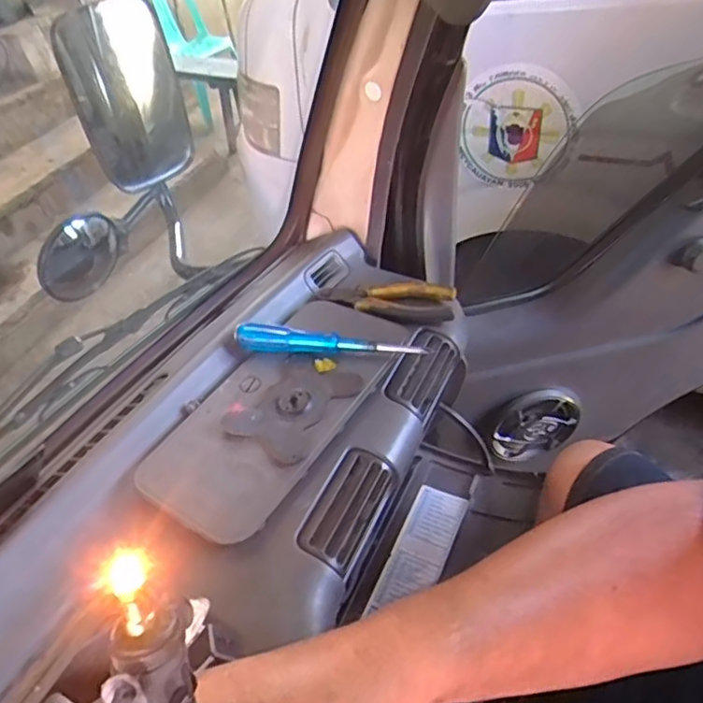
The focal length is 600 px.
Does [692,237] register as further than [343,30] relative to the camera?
Yes

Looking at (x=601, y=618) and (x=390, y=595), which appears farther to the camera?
(x=390, y=595)

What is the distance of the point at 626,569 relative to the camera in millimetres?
319

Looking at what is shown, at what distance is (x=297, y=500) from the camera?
49.4 cm

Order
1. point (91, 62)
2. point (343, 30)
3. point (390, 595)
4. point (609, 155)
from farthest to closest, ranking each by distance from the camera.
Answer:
point (609, 155), point (91, 62), point (390, 595), point (343, 30)

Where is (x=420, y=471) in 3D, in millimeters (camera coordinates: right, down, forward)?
(96, 168, 836)

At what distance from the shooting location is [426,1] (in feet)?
1.625

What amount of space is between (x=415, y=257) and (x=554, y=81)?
846 mm

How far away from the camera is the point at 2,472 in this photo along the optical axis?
21.77 inches

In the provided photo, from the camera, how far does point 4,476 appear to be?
21.71 inches

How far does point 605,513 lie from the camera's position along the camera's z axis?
35.0 centimetres

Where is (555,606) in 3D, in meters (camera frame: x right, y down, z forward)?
(0.103, 0.129, 0.302)

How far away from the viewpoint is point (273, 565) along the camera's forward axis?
0.461 meters

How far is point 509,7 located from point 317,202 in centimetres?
78.2

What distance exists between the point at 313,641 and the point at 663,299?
83.8 cm

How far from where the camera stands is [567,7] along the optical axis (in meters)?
1.130

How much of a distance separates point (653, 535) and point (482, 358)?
0.678 meters

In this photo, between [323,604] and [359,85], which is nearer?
[323,604]

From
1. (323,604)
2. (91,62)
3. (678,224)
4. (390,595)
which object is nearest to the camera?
(323,604)

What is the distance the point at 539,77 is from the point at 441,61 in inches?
34.76

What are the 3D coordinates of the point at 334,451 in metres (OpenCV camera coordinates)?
(-0.015, 0.089, 0.528)

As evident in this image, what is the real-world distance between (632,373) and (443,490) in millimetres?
469

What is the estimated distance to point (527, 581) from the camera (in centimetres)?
30.8
